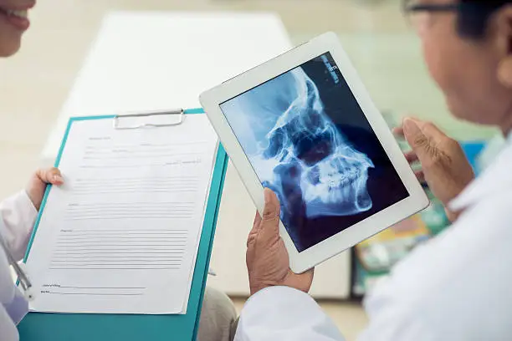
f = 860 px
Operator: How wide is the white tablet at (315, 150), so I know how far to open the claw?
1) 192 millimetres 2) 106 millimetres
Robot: 1
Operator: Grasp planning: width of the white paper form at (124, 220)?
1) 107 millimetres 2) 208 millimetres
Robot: 2
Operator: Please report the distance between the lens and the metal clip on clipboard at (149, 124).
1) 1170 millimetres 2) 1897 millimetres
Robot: 1
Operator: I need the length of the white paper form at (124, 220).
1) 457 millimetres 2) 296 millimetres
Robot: 2
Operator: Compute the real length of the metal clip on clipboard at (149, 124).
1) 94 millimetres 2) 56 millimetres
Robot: 1
